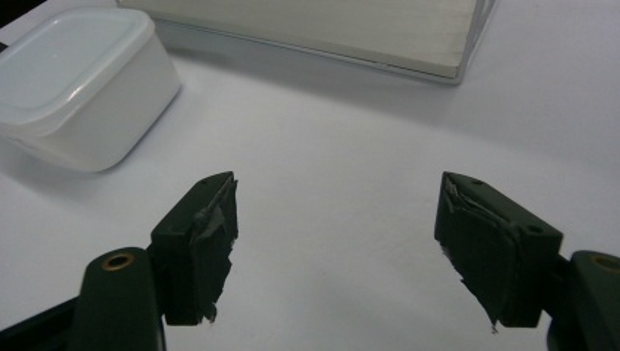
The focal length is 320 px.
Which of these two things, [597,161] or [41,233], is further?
[41,233]

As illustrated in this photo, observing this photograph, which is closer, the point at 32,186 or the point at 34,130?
the point at 34,130

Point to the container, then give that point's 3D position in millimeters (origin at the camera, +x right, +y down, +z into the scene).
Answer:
[79,84], at (-146, -58, 200)

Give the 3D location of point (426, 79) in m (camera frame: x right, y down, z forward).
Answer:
(0.088, -0.072, 0.239)

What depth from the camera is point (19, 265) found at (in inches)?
8.16

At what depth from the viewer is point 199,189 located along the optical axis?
0.088 metres

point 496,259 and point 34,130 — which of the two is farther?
point 34,130

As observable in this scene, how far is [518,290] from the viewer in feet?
0.224

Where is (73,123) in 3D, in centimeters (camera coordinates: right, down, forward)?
(-14.8, -3.2, 19.9)

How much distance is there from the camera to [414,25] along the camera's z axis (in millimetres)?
256

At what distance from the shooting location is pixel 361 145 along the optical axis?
0.710ft

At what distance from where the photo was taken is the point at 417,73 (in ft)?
0.785

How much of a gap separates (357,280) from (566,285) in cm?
11.2

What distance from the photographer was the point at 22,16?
42.3 cm

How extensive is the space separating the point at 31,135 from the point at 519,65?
331 mm

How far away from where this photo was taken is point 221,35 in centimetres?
32.2

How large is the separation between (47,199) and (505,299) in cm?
29.1
